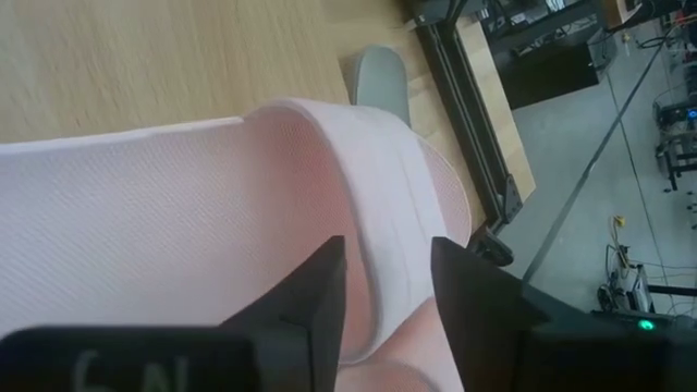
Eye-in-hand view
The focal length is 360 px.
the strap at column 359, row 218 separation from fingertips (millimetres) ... 13
